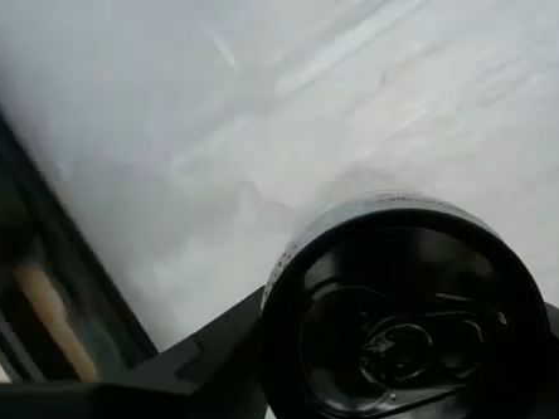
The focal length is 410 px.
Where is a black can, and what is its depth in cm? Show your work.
Pixel: (406, 321)
Opposite edges: (262, 322), (547, 322)
Apparent span = 547 - 262 = 285 px
Actual span ≈ 5.2 cm
Depth = focal length × actual span / apparent span = 410 × 5.2 / 285 = 7.5 cm
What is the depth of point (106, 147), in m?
0.236
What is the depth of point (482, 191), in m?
0.228
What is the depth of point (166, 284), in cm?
24.3
